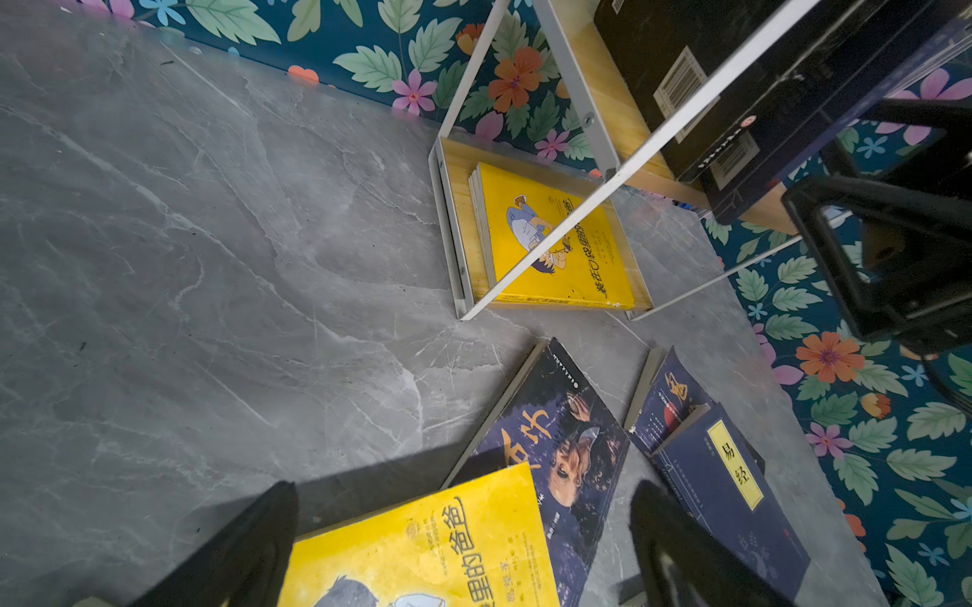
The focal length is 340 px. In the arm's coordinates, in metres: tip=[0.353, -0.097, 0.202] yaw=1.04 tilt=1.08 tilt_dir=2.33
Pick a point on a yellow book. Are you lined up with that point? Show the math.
Yellow book: pixel (453, 549)
Spot straight below the gripper: (350, 520)
Gap right in the image ≈ 0.074 m
Gap up in the image ≈ -0.016 m
Image right, in the arm's axes = (cos(yaw), sin(yaw)) = (cos(1.04), sin(1.04)) = (0.506, 0.862)
Image up, in the arm's axes = (-sin(yaw), cos(yaw)) = (-0.862, 0.506)
Move = gap right * image right + gap up * image up = 0.074 * (0.506, 0.862) + (-0.016) * (-0.862, 0.506) = (0.051, 0.056) m
Goal = tip + move = (0.353, -0.097) + (0.051, 0.056) = (0.404, -0.041) m
Distance to move = sqrt(0.051^2 + 0.056^2) = 0.076 m
Lined up (within 0.02 m)? 0.076 >= 0.02, so no
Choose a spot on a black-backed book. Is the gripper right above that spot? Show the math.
Black-backed book: pixel (552, 424)
Spot straight below the gripper: (350, 520)
Gap right in the image ≈ 0.182 m
Gap up in the image ≈ 0.075 m
Image right, in the arm's axes = (cos(yaw), sin(yaw)) = (cos(1.04), sin(1.04)) = (0.506, 0.862)
Image up, in the arm's axes = (-sin(yaw), cos(yaw)) = (-0.862, 0.506)
Move = gap right * image right + gap up * image up = 0.182 * (0.506, 0.862) + 0.075 * (-0.862, 0.506) = (0.027, 0.195) m
Goal = tip + move = (0.353, -0.097) + (0.027, 0.195) = (0.380, 0.098) m
Distance to move = sqrt(0.027^2 + 0.195^2) = 0.197 m
Lined up (within 0.02 m)? 0.197 >= 0.02, so no
